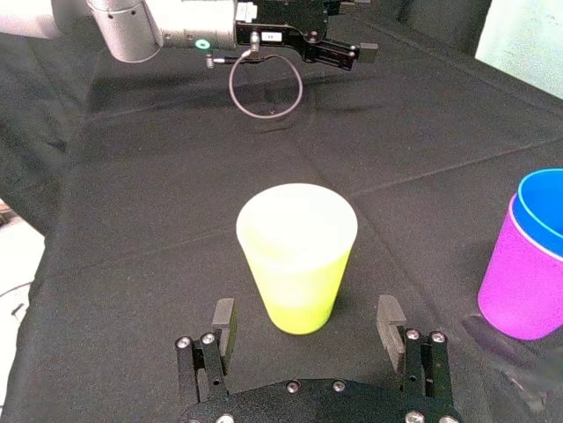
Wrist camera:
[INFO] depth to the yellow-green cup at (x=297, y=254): 213 mm.
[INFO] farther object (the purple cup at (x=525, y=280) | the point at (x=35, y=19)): The point at (x=35, y=19).
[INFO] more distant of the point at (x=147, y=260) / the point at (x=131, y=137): The point at (x=131, y=137).
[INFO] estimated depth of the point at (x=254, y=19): 357 mm.
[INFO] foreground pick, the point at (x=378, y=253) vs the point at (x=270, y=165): The point at (x=378, y=253).
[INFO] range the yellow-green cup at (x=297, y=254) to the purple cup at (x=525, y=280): 124 mm.
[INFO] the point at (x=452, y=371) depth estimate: 203 mm.
